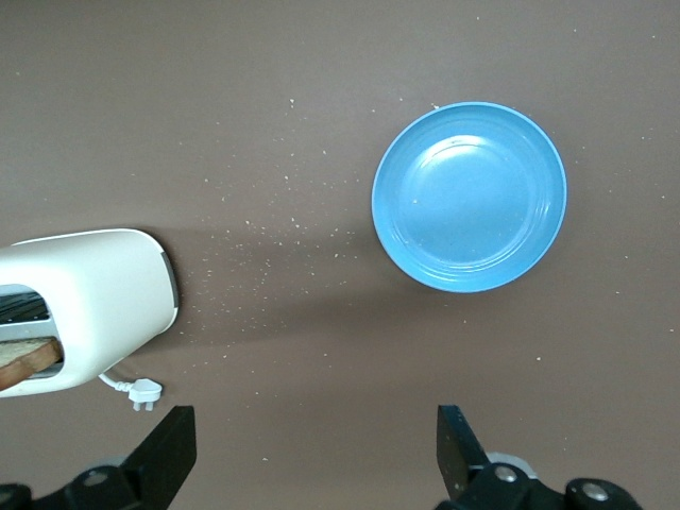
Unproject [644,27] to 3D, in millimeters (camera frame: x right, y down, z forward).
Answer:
(293, -227, 399)

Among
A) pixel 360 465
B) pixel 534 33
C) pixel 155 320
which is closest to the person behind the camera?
pixel 534 33

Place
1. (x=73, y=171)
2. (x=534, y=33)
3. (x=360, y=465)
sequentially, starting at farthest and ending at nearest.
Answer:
(x=360, y=465) > (x=73, y=171) > (x=534, y=33)

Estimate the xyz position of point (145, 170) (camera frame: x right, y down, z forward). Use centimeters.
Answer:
(-23.3, -10.4, 48.1)

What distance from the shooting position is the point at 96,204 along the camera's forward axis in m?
0.497

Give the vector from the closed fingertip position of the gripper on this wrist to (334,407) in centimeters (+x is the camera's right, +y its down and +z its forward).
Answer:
(-0.2, 12.9, 36.7)

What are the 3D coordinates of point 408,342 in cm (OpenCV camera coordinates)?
(7.8, 10.1, 50.0)

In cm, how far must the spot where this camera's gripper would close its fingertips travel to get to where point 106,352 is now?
30.3

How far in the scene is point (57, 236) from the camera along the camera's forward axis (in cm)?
49.7

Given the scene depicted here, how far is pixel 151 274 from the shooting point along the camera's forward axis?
454 mm

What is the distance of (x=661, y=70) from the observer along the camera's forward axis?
40.7cm

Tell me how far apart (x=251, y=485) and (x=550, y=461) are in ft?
1.317

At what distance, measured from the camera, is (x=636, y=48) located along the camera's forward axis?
1.325ft

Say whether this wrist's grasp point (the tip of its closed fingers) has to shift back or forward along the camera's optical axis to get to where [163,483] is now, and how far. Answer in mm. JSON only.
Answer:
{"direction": "back", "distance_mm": 40}

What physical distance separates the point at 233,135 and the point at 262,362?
0.280 metres

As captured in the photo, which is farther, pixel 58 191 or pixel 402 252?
pixel 58 191

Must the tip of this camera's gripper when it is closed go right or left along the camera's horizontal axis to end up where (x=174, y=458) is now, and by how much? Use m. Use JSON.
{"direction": "left", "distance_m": 0.044}

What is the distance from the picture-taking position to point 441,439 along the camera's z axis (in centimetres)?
14.5

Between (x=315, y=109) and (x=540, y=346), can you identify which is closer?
(x=315, y=109)

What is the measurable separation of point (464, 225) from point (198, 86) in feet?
1.090

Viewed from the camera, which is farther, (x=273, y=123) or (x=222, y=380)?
(x=222, y=380)

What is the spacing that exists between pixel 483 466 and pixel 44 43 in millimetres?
591

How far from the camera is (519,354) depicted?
19.29 inches

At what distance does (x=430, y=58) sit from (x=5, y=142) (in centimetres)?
50.4

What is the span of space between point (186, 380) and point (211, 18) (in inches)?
17.19

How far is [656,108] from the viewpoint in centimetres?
41.5

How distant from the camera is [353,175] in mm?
460
